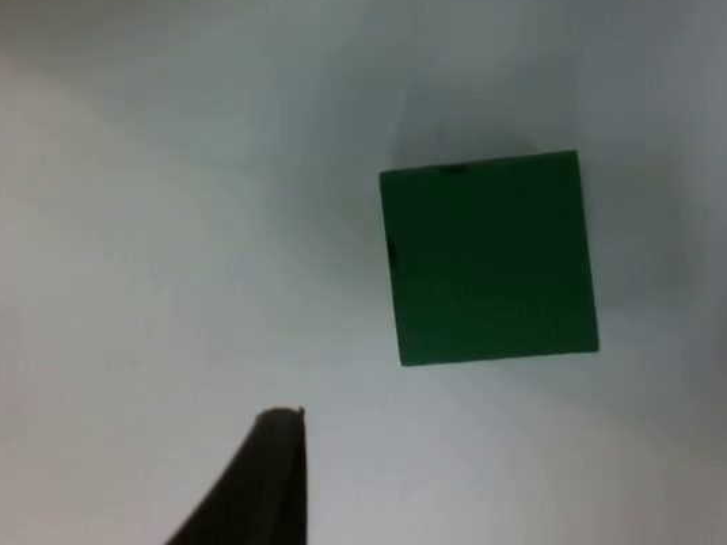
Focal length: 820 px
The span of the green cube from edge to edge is 4.8 cm.
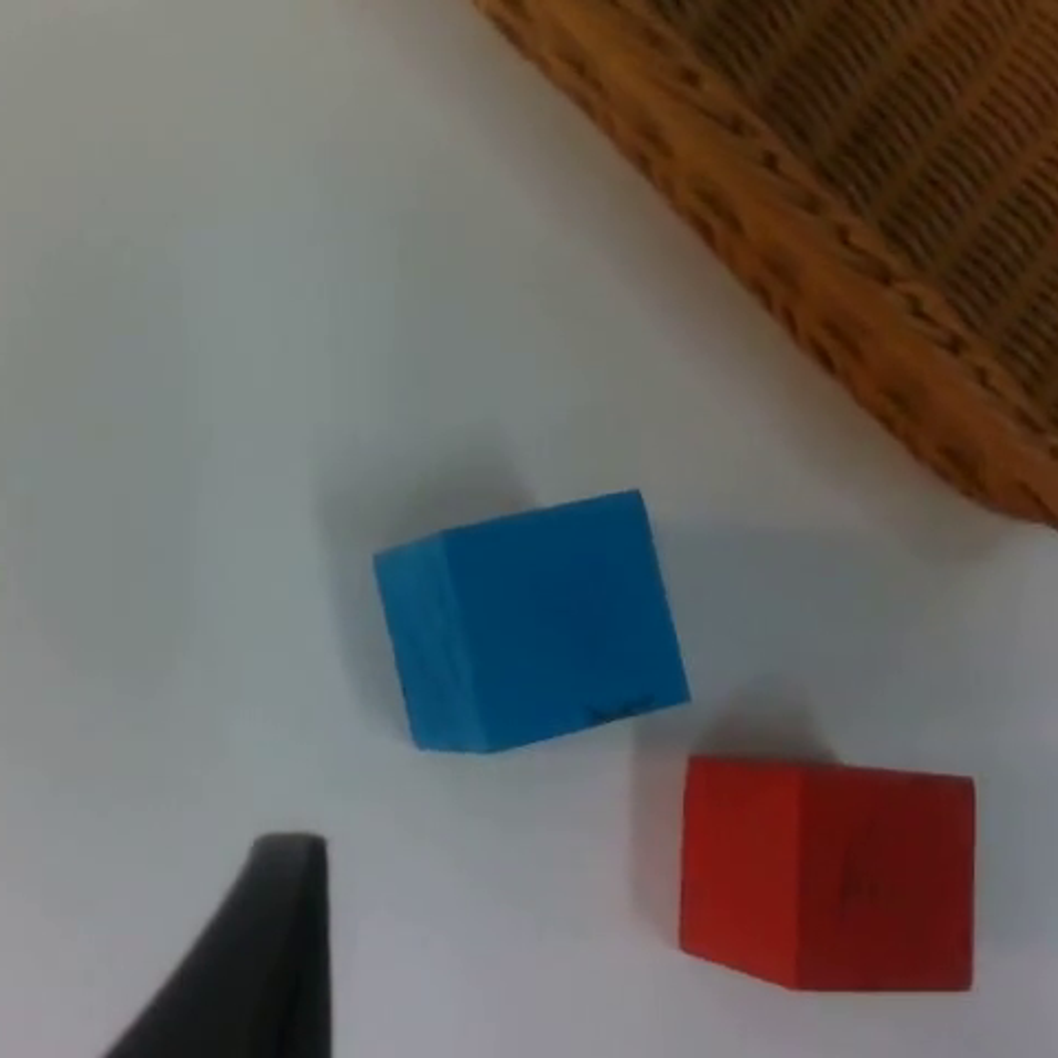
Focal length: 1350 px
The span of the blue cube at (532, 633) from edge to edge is 6.5 cm.
